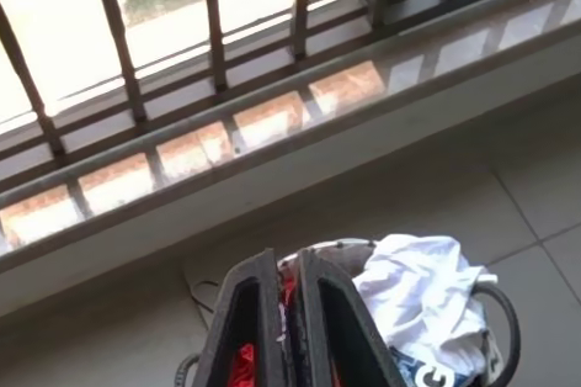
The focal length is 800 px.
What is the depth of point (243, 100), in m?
1.297
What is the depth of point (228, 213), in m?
1.450
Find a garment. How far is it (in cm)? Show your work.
Pixel: (417, 277)
Endpoints: (397, 234), (472, 379)
Apparent size = √((472 - 397)² + (379 - 234)²) = 163 px
Actual size ≈ 21.8 cm
Depth = focal length × actual size / apparent size = 800 × 21.8 / 163 = 107.0 cm
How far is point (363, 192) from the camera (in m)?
1.517
